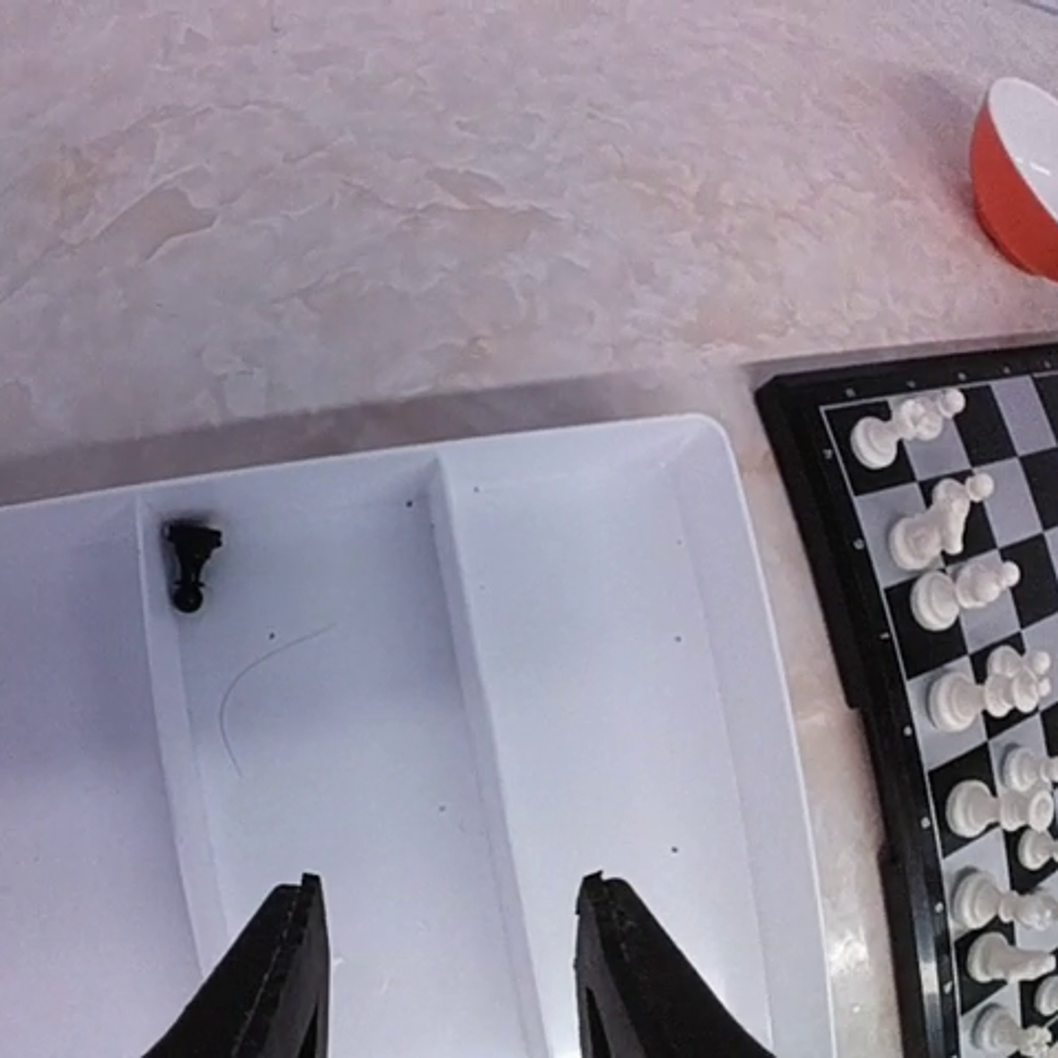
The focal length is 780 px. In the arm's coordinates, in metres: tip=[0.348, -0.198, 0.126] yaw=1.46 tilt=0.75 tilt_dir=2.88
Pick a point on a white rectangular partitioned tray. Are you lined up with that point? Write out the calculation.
White rectangular partitioned tray: at (474, 673)
Where the gripper would land if lowered vertically: (393, 831)
Offset right in the picture ≈ 0.023 m
Offset up in the picture ≈ 0.044 m
Picture right, in the arm's axes = (cos(yaw), sin(yaw)) = (cos(1.46), sin(1.46)) = (0.111, 0.994)
Picture up, in the arm's axes = (-sin(yaw), cos(yaw)) = (-0.994, 0.111)
Move = offset right * picture right + offset up * picture up = 0.023 * (0.111, 0.994) + 0.044 * (-0.994, 0.111) = (-0.041, 0.028) m
New position = tip + move = (0.348, -0.198) + (-0.041, 0.028) = (0.307, -0.170) m
Distance to move = sqrt((-0.041)^2 + 0.028^2) = 0.050 m
Lined up (within 0.02 m)? 0.050 >= 0.02, so no
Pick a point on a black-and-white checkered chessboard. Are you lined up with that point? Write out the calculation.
Black-and-white checkered chessboard: at (1043, 424)
Where the gripper would land if lowered vertically: (393, 831)
Offset right in the picture ≈ 0.267 m
Offset up in the picture ≈ 0.131 m
Picture right, in the arm's axes = (cos(yaw), sin(yaw)) = (cos(1.46), sin(1.46)) = (0.111, 0.994)
Picture up, in the arm's axes = (-sin(yaw), cos(yaw)) = (-0.994, 0.111)
Move = offset right * picture right + offset up * picture up = 0.267 * (0.111, 0.994) + 0.131 * (-0.994, 0.111) = (-0.101, 0.280) m
New position = tip + move = (0.348, -0.198) + (-0.101, 0.280) = (0.247, 0.082) m
Distance to move = sqrt((-0.101)^2 + 0.280^2) = 0.298 m
Lined up (within 0.02 m)? 0.298 >= 0.02, so no
